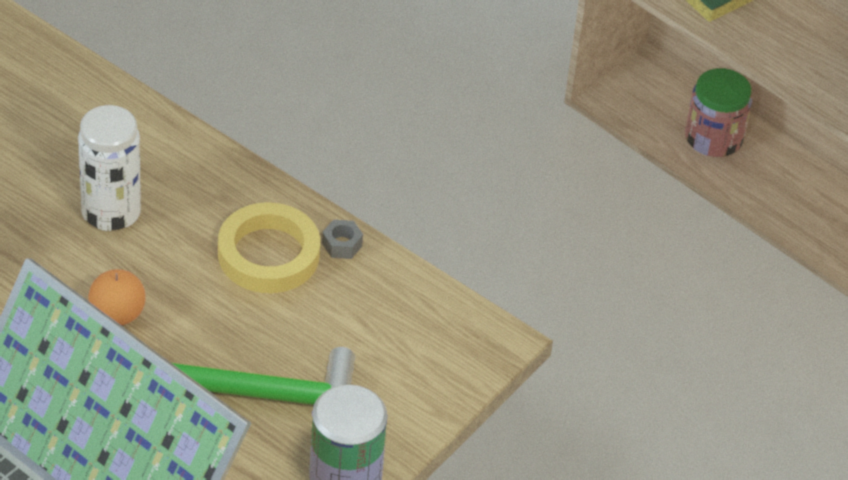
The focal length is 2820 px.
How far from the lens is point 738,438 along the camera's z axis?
3813 millimetres

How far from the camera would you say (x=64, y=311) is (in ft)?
9.197

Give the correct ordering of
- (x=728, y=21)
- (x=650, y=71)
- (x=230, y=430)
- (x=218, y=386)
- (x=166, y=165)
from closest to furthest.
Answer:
(x=230, y=430), (x=218, y=386), (x=166, y=165), (x=728, y=21), (x=650, y=71)

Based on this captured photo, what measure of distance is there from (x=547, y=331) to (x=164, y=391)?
4.079 feet

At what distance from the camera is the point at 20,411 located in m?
2.841

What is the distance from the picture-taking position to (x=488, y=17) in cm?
432.7

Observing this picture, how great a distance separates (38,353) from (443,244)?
126.3 cm

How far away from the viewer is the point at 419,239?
4016 mm

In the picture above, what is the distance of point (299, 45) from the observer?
4.261 m

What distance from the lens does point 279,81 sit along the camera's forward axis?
13.803 feet

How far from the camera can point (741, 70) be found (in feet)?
12.764

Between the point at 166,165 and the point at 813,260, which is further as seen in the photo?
the point at 813,260

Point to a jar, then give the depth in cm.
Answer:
(109, 168), 299.4 cm

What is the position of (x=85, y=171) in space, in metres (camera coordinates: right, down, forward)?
(-0.362, -0.073, 3.013)

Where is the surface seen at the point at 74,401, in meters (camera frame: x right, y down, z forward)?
(-0.348, 0.161, 2.805)

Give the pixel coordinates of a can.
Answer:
[348,435]

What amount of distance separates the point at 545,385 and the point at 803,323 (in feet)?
1.278

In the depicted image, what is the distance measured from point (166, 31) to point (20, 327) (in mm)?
1485

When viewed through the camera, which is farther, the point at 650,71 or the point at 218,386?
the point at 650,71
